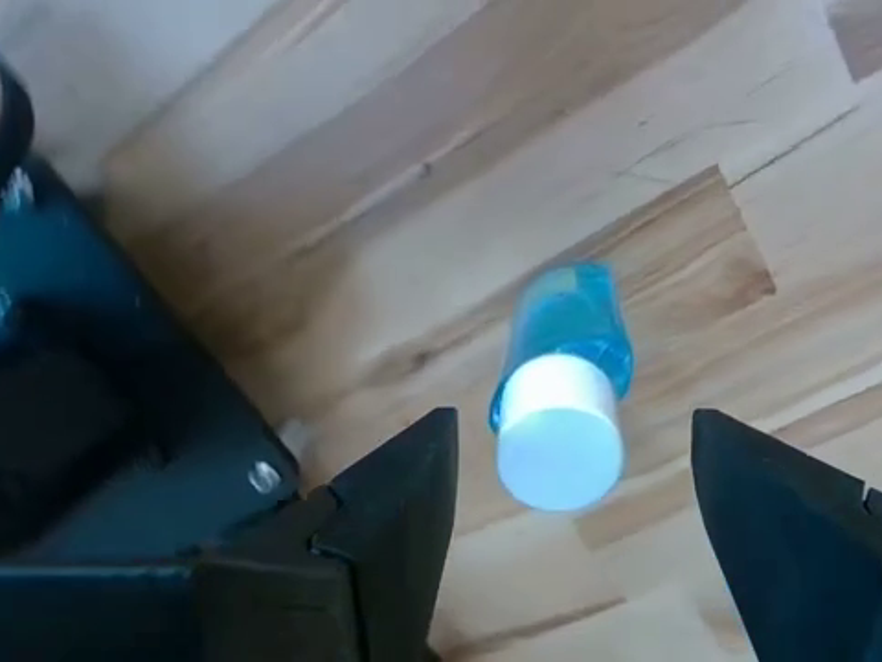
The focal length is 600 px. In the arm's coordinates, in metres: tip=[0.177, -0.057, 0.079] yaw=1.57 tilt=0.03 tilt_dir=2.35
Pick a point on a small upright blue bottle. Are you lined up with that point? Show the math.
Small upright blue bottle: at (565, 368)
Where the gripper would land: (571, 439)
Error right in the image ≈ -0.001 m
Error up in the image ≈ 0.013 m
Image right, in the arm's axes = (cos(yaw), sin(yaw)) = (cos(1.57), sin(1.57)) = (0.001, 1.000)
Image up, in the arm's axes = (-sin(yaw), cos(yaw)) = (-1.000, 0.001)
Move = error right × image right + error up × image up = -0.001 × (0.001, 1.000) + 0.013 × (-1.000, 0.001) = (-0.013, -0.001) m
Target = tip + move = (0.177, -0.057) + (-0.013, -0.001) = (0.164, -0.058) m
Length of the move = √((-0.013)² + (-0.001)²) = 0.013 m
Lined up (within 0.02 m)? 0.013 < 0.02, so yes
